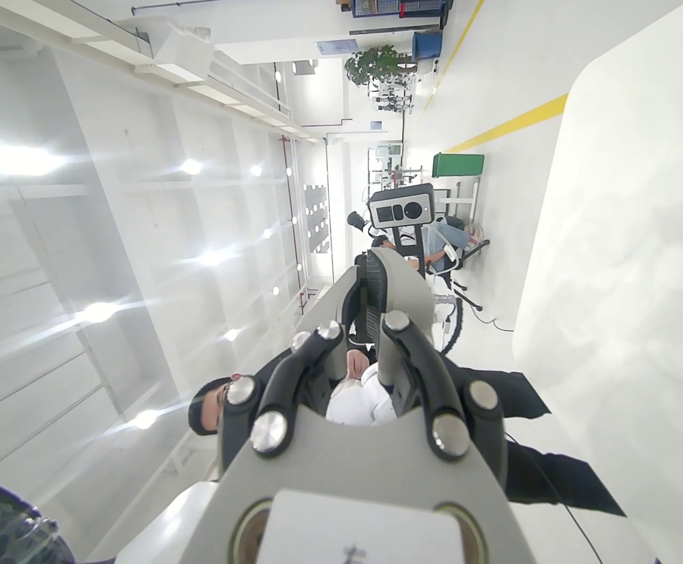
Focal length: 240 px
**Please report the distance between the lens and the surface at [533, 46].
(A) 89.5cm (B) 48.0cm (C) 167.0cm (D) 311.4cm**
(C)

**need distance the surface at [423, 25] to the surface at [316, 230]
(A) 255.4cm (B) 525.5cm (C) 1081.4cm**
(B)

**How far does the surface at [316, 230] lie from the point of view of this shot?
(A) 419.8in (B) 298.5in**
(B)

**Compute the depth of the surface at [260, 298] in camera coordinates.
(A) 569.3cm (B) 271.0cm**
(A)

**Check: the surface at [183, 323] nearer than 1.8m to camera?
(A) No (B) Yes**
(A)

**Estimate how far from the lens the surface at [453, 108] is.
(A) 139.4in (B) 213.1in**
(A)

